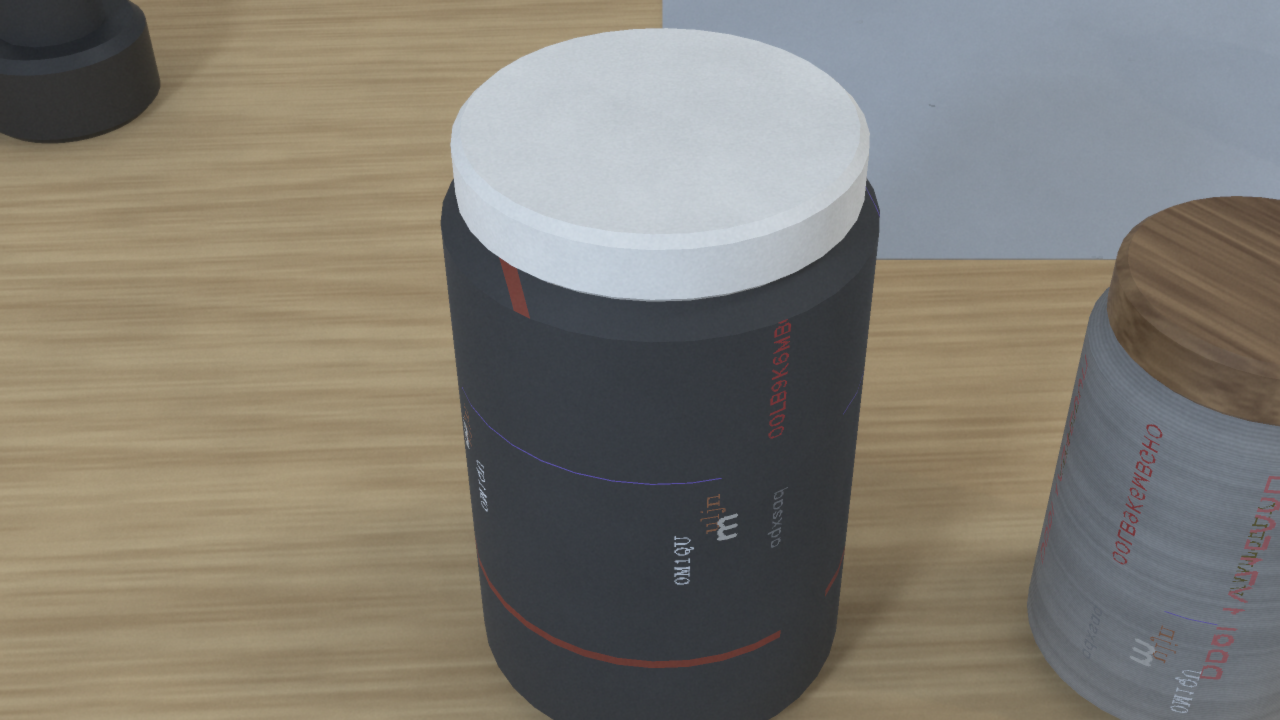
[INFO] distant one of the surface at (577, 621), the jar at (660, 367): The surface at (577, 621).
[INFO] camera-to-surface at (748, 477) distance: 12 inches.
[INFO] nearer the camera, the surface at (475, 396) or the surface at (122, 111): The surface at (475, 396).
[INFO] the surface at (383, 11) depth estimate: 26 inches.
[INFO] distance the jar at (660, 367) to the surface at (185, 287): 11 inches.
